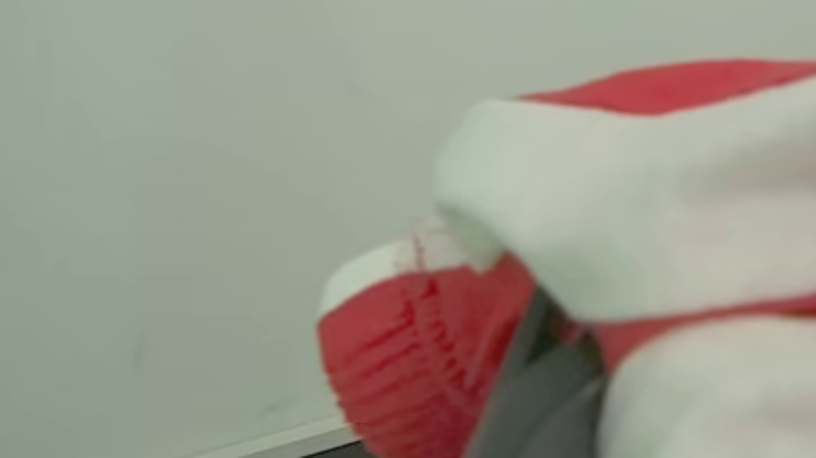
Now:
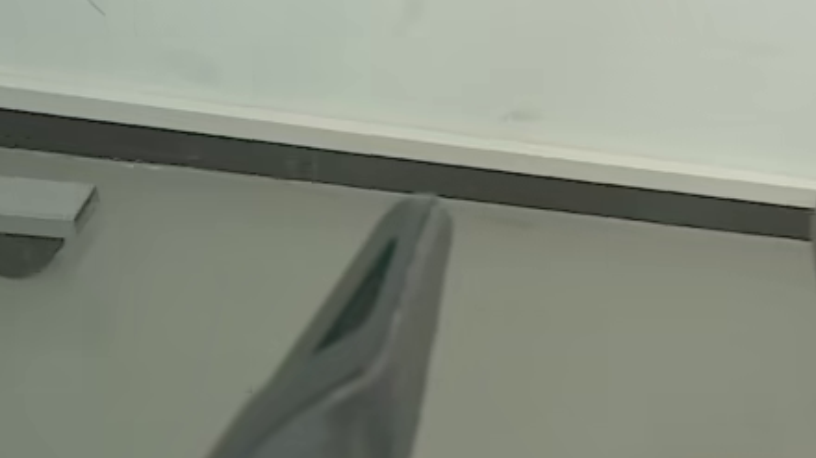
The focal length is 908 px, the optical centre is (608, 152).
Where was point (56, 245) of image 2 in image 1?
out of view
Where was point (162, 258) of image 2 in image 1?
out of view
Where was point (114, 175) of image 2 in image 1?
out of view
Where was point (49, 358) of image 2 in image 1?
out of view
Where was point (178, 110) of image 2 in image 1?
out of view
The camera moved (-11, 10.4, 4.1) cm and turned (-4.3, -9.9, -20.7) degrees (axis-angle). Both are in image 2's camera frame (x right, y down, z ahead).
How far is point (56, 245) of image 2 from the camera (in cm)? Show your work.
In image 1: out of view, so can't triangulate
Estimated depth: about 69.5 cm
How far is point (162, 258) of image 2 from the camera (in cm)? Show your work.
In image 1: out of view, so can't triangulate
Estimated depth: about 73.1 cm
